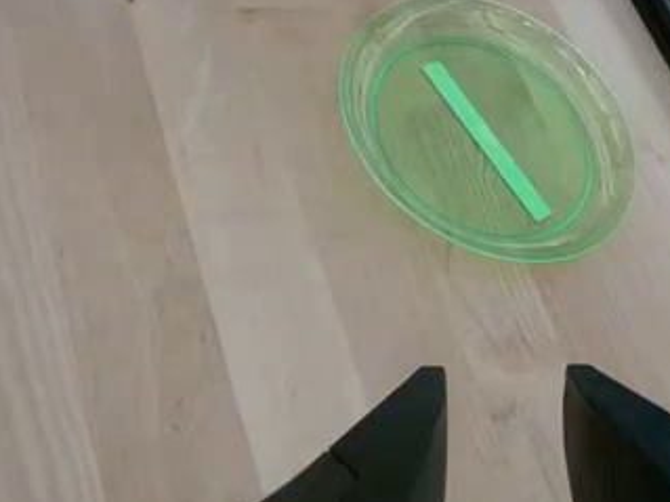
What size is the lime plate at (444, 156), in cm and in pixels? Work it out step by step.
True span ≈ 16.1 cm
Edges: (351, 42), (622, 212)
Span in the image = √((622 - 351)² + (212 - 42)²) = 320 px
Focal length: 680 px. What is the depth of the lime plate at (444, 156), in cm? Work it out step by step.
Depth = focal length × true span / span in the image = 680 × 16.1 / 320 = 34.2 cm
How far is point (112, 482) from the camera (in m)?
0.219
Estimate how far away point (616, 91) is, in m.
0.391
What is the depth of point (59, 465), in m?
0.215
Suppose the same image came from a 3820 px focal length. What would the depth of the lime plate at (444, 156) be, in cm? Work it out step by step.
Depth = focal length × true span / span in the image = 3820 × 16.1 / 320 = 192.2 cm
